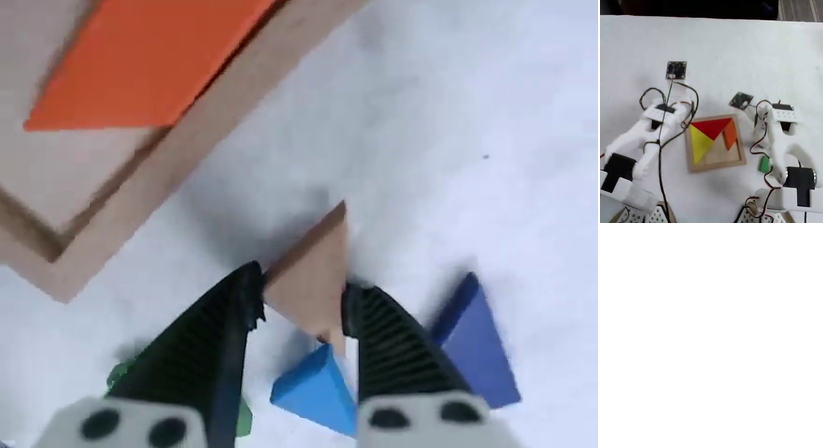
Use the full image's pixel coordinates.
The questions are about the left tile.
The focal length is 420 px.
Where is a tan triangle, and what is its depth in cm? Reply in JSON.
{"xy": [313, 253], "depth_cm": 10.4}
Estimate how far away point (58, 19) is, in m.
0.090
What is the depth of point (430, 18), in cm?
9.1
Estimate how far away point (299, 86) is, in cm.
9.7
